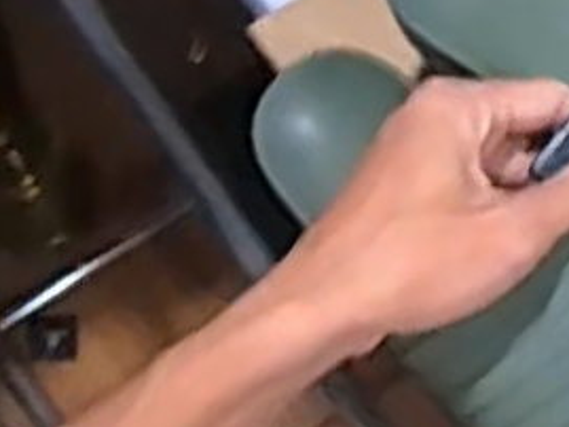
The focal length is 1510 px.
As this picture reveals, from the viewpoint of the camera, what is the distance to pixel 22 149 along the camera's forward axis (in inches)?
70.64

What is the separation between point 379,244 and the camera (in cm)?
50.3

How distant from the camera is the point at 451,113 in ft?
1.735

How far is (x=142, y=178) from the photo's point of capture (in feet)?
6.172

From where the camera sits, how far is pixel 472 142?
52.8 centimetres

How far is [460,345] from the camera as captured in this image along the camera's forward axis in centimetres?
55.0

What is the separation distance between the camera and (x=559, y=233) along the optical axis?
1.703 feet

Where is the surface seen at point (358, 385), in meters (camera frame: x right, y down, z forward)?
(0.070, 0.162, 1.416)

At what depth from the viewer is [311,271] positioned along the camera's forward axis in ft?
1.648

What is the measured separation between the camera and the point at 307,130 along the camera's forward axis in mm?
638
